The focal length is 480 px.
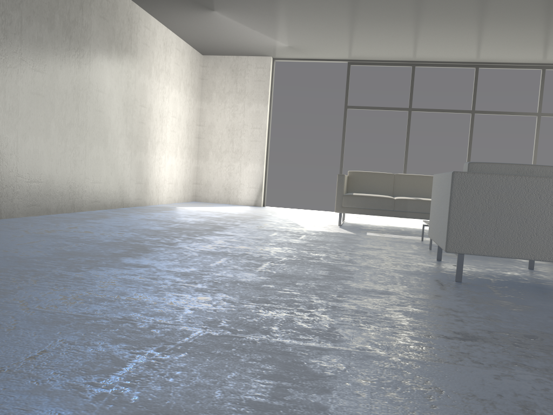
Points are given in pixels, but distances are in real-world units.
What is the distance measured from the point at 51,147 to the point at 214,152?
386cm

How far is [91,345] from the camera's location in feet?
4.30

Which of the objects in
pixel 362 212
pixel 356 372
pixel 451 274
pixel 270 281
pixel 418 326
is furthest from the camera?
pixel 362 212

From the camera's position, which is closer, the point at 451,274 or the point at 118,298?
the point at 118,298

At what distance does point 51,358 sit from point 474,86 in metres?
7.63

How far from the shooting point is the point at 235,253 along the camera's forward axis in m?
3.05

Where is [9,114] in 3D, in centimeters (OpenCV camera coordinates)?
(-221, -77, 397)

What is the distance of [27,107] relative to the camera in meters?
4.16

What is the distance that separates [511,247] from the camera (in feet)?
8.23

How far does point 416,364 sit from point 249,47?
6.86m

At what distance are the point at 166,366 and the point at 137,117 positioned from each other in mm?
5343

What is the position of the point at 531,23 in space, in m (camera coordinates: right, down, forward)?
(2.98, -2.15, 5.60)

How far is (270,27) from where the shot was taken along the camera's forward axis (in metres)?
6.40

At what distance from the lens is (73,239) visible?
124 inches

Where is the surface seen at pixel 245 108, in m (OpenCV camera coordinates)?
(-0.52, -1.67, 8.05)

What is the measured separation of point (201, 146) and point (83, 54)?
3438 mm

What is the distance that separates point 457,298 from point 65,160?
397cm

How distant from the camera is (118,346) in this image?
4.32 feet

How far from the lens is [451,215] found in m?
2.56

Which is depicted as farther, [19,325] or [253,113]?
[253,113]

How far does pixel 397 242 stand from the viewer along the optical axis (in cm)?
426

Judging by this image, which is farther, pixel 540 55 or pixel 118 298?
pixel 540 55

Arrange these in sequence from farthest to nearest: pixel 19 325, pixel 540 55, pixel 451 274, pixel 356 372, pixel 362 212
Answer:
pixel 540 55 > pixel 362 212 > pixel 451 274 > pixel 19 325 > pixel 356 372
